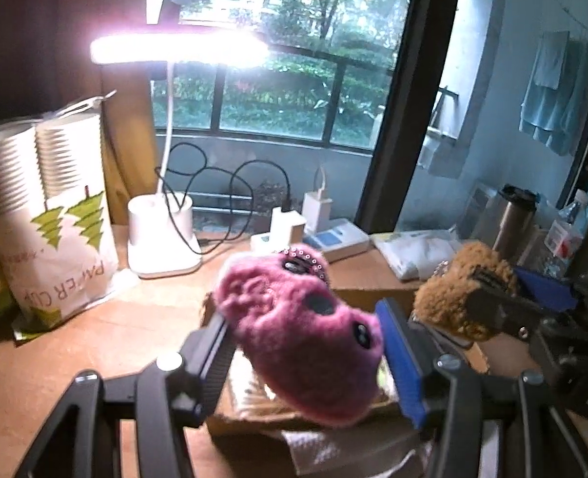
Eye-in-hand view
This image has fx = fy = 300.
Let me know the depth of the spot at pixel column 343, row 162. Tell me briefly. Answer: Estimated at 23.2 in.
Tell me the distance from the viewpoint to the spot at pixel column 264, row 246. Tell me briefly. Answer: Roughly 16.6 in.
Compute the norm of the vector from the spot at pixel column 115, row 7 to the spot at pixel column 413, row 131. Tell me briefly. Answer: 20.6 in or so.
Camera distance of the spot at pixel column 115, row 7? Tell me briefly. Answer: Estimated at 8.6 in.
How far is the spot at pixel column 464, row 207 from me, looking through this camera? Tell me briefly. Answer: I'd say 84.8 in.
